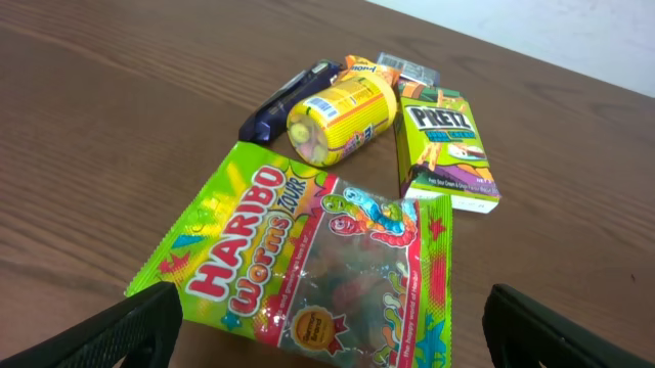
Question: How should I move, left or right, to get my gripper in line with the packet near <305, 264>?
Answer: left

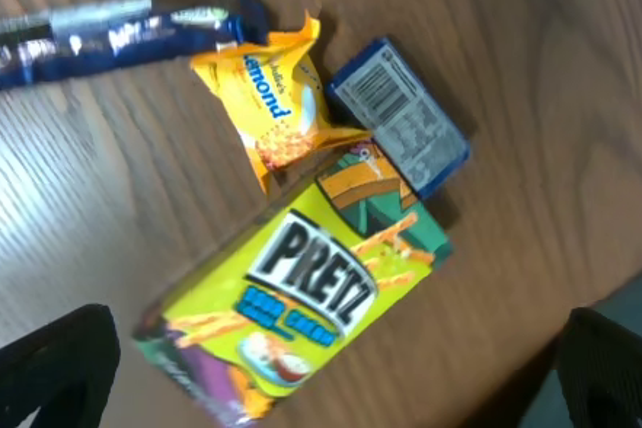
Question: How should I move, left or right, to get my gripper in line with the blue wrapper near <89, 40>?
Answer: left

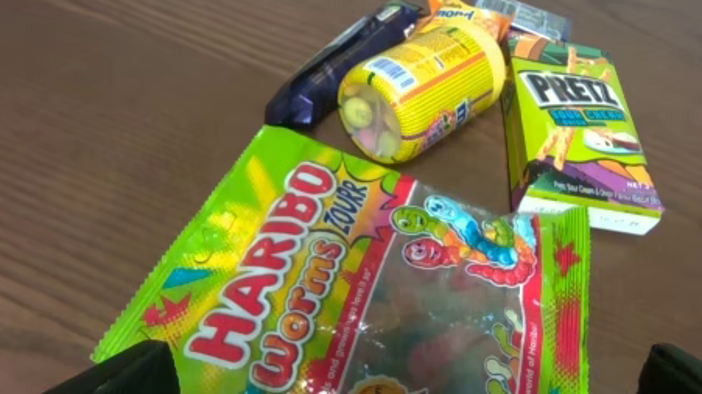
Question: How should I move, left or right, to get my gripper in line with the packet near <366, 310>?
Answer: left

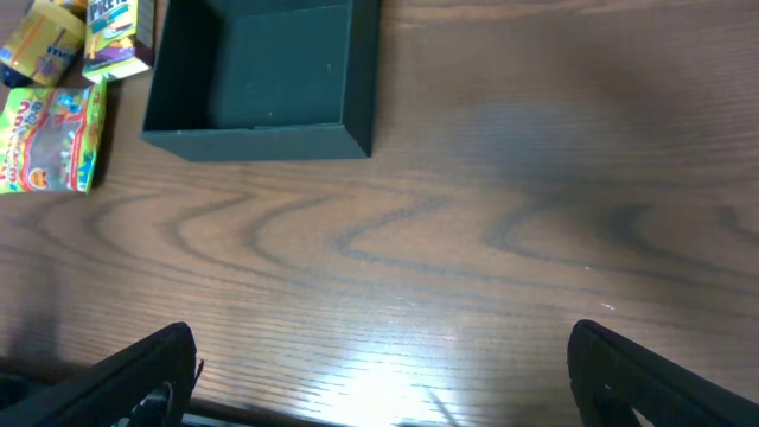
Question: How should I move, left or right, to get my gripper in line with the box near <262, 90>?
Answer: left

